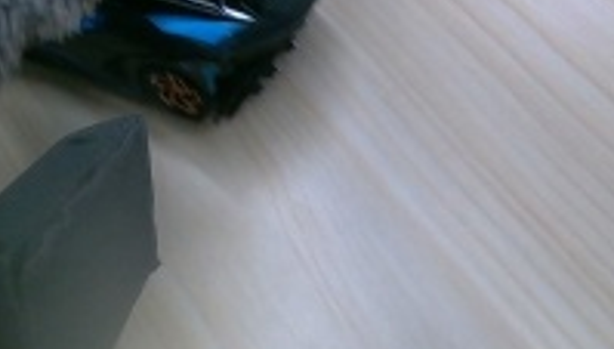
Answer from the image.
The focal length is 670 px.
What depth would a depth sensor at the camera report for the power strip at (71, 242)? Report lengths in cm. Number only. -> Power strip not visible.
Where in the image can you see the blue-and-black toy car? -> (214, 10)
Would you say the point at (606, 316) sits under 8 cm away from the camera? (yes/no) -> No.
